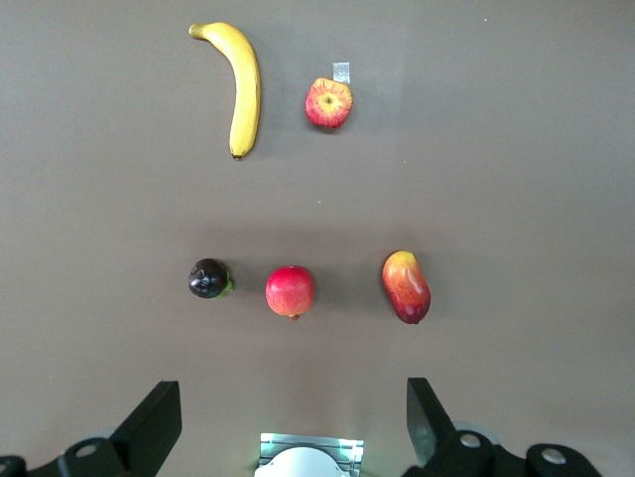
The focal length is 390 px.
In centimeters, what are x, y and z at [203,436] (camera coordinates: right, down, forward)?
(-22.8, 37.8, 74.5)

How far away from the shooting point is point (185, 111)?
0.579 m

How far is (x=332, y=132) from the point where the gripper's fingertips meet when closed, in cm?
47.9

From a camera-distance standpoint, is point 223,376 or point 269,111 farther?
point 223,376

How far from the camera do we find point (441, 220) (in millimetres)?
618

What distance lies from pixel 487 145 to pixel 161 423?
1.931 ft

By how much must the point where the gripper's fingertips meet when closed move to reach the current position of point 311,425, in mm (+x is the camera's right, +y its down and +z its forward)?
(-8, 288, 570)

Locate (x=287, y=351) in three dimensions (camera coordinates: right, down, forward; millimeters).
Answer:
(-60, 194, 688)

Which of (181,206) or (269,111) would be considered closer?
(269,111)

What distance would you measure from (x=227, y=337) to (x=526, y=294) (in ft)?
1.715

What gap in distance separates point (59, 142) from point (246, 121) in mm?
305

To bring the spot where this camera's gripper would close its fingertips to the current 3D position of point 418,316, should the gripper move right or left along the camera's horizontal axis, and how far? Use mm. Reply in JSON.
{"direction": "right", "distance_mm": 164}

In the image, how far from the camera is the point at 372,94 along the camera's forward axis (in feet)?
1.863

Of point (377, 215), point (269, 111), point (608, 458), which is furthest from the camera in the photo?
point (608, 458)

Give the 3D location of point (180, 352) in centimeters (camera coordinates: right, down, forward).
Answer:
(-25.4, 19.8, 69.3)

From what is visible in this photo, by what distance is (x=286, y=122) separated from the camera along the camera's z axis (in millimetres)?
581

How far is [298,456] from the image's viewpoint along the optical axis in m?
0.717

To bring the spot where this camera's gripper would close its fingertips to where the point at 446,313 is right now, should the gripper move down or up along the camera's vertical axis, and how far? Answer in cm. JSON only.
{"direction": "down", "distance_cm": 6.0}

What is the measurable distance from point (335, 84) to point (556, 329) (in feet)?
1.826

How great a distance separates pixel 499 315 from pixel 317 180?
1.280ft

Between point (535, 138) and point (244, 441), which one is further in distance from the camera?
point (244, 441)

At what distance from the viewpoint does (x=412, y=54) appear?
552 millimetres

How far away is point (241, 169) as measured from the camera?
0.601m

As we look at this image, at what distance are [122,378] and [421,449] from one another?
72.9 centimetres

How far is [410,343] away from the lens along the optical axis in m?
0.681

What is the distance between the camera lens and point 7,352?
27.47 inches

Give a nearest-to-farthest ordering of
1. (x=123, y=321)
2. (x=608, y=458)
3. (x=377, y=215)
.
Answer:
1. (x=377, y=215)
2. (x=123, y=321)
3. (x=608, y=458)
